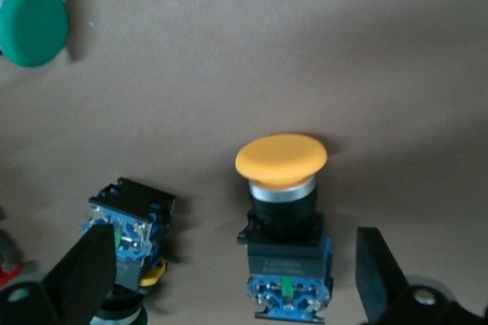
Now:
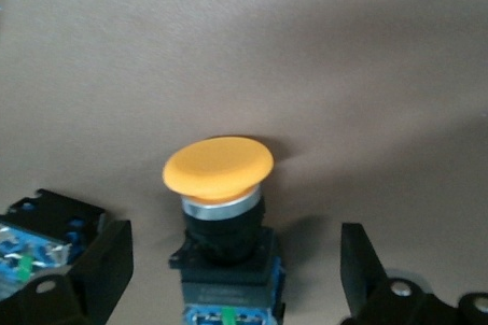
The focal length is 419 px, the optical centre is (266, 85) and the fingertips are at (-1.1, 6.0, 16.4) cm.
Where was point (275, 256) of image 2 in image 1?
[326, 237]
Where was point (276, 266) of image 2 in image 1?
[326, 245]
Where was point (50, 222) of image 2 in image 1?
[134, 204]
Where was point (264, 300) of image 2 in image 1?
[319, 272]
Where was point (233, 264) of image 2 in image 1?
[292, 240]
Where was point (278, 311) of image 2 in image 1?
[328, 283]
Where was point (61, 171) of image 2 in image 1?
[140, 162]
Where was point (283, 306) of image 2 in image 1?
[332, 280]
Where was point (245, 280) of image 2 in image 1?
[302, 254]
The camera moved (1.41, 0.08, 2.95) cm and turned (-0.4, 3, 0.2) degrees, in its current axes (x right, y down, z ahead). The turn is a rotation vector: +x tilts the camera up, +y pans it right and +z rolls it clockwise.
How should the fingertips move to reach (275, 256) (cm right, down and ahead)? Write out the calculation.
Same point in image 1: (326, 237)
Lens distortion: small
Corrected for the turn = (326, 237) rotated by (0.4, -3, -0.2) degrees = (304, 233)
Parallax in x = 304 - 275 = 29 px
Pixels from centre = 304 - 266 = 38 px
Depth = (focal length * move right - pixels from centre * move ahead) / parallax = (419 * 1.41 - 38 * 2.95) / 29 = (590.79 - 112.1) / 29 = 478.69 / 29 = 16.5 cm
Right of the camera = (x - centre x) * depth / focal length = (275 - 266) * 16.5 / 419 = 0.4 cm
Down from the camera = (y - centre y) * depth / focal length = (256 - 85) * 16.5 / 419 = 6.7 cm
Offset = (right, down, depth) - fingertips = (0.4, 6.7, 16.5) - (-1.1, 6.0, 16.4) = (1.5, 0.7, 0.1) cm
Between the fingers? yes
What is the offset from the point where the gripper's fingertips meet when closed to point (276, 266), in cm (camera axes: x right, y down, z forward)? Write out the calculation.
Same point in image 1: (326, 245)
Lens distortion: small
Corrected for the turn = (326, 245) rotated by (0.4, -3, -0.2) degrees = (304, 241)
Parallax in x = 304 - 276 = 28 px
Pixels from centre = 304 - 266 = 38 px
Depth = (focal length * move right - pixels from centre * move ahead) / parallax = (419 * 1.41 - 38 * 2.95) / 28 = (590.79 - 112.1) / 28 = 478.69 / 28 = 17.1 cm
Right of the camera = (x - centre x) * depth / focal length = (276 - 266) * 17.1 / 419 = 0.4 cm
Down from the camera = (y - centre y) * depth / focal length = (266 - 85) * 17.1 / 419 = 7.4 cm
Offset = (right, down, depth) - fingertips = (0.4, 7.4, 17.1) - (-1.1, 6.0, 16.4) = (1.5, 1.4, 0.7) cm
Between the fingers? maybe
